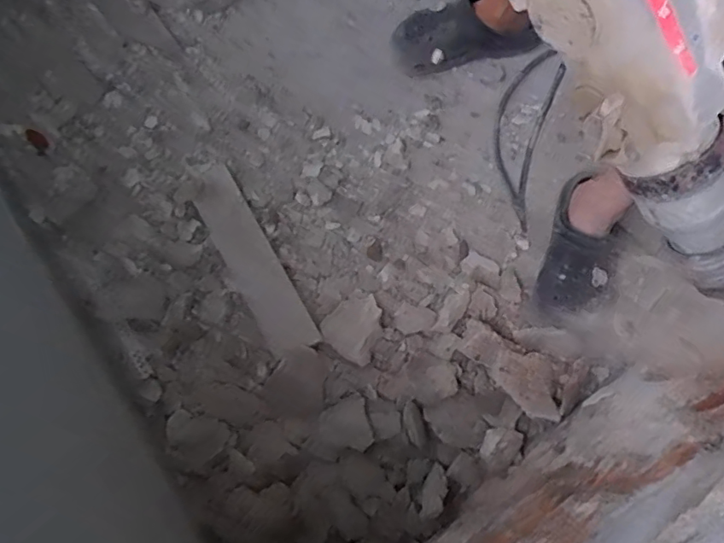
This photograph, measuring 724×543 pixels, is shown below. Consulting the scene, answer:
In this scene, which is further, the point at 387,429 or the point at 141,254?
the point at 141,254

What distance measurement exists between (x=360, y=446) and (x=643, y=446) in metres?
0.367

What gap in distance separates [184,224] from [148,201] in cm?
6.3

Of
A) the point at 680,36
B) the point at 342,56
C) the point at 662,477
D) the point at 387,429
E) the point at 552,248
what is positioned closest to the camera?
the point at 680,36

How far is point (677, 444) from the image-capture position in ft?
1.402

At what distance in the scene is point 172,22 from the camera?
1000mm

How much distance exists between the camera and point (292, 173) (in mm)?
908

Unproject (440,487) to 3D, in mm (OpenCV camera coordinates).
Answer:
(98, 271, 700)

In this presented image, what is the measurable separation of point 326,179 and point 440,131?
211 mm

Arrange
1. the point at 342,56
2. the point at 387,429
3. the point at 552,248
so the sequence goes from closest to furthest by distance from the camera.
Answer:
the point at 387,429 < the point at 552,248 < the point at 342,56

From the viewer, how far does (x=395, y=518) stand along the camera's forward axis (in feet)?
2.374

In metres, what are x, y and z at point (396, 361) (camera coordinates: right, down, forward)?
(0.050, 0.128, 0.797)

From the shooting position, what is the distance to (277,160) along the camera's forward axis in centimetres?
91.4

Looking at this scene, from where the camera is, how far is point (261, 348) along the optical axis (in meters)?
0.805

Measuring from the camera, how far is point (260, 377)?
0.790m

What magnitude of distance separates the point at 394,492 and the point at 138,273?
0.478m

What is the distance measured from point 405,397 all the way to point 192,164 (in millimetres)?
491

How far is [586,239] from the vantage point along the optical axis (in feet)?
2.645

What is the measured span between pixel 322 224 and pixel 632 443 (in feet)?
1.780

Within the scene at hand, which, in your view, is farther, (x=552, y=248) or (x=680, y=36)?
(x=552, y=248)

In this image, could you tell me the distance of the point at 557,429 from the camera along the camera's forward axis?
736 millimetres

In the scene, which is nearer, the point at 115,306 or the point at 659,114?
the point at 659,114

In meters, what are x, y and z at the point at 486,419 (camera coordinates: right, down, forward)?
(0.169, 0.202, 0.755)
